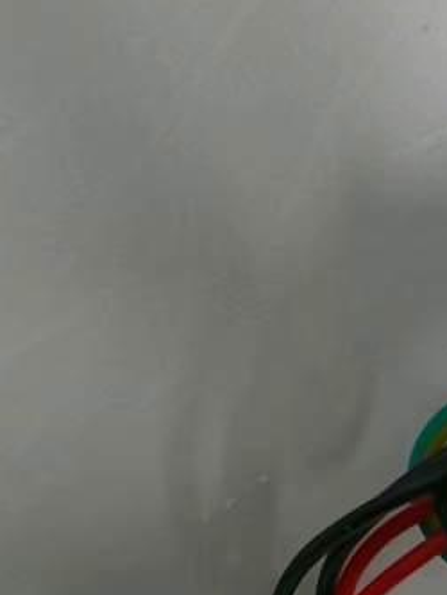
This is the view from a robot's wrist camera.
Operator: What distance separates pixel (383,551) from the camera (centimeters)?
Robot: Close to 8.9 centimeters.
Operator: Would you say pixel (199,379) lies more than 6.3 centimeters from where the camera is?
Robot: Yes.
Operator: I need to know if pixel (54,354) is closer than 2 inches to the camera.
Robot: No.
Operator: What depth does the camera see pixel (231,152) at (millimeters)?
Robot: The depth is 82 millimeters.
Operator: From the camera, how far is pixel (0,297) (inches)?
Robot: The depth is 3.3 inches.
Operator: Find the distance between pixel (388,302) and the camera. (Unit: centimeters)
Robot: Somewhere near 8.6 centimeters.
